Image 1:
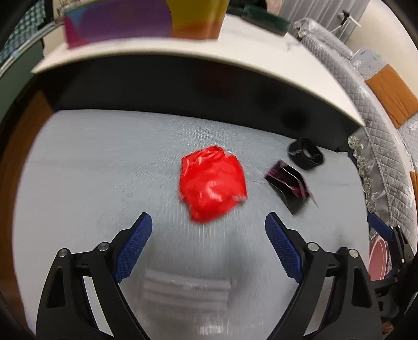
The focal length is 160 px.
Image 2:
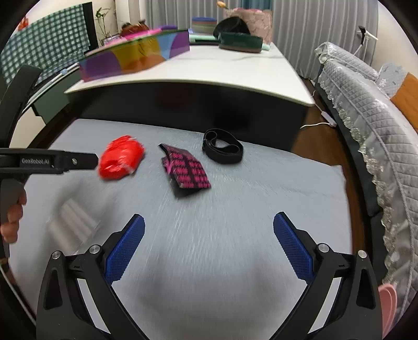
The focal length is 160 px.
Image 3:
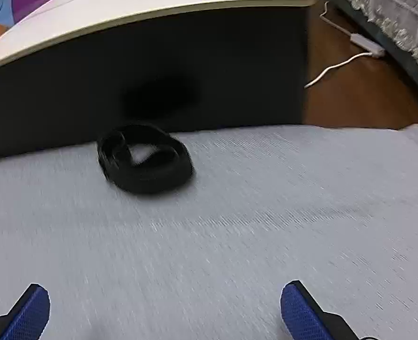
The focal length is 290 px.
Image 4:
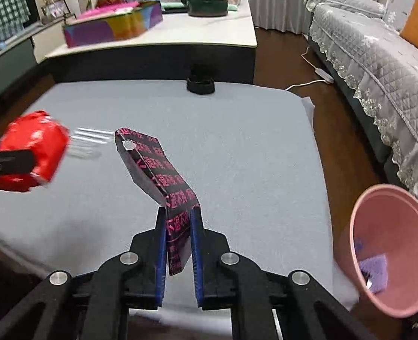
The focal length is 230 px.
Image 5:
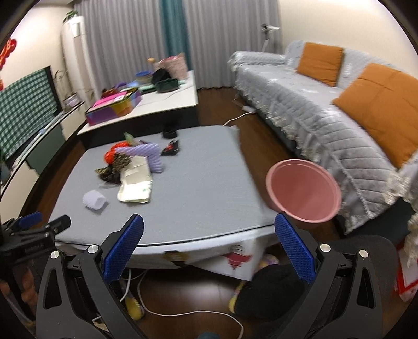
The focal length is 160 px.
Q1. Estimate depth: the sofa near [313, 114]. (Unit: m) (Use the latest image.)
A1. 0.579

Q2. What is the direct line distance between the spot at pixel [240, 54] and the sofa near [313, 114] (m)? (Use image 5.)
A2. 1.412

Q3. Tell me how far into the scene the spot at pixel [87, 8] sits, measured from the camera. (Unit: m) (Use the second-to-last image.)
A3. 1.440

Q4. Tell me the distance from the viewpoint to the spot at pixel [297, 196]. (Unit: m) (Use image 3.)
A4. 0.171

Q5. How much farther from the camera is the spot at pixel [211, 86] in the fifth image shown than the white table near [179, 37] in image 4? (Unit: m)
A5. 1.727

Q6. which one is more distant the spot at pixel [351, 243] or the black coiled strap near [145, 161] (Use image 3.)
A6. black coiled strap near [145, 161]

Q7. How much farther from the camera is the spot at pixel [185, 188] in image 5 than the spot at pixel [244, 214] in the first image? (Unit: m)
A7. 0.230

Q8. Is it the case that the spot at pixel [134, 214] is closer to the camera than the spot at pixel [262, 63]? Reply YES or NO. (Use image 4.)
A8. YES

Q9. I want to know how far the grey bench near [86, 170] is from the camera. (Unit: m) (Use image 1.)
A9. 0.155

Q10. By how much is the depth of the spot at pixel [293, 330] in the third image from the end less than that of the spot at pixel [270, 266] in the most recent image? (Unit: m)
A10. 0.319

